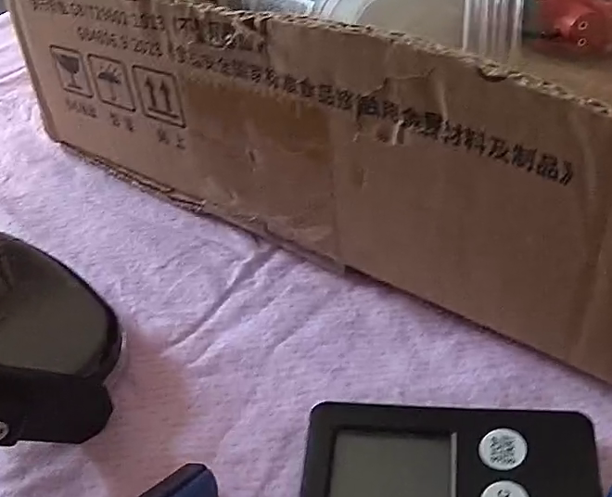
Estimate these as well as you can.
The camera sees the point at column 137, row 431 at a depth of 174 mm.
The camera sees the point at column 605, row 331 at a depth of 151 mm.
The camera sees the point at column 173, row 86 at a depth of 201 mm.
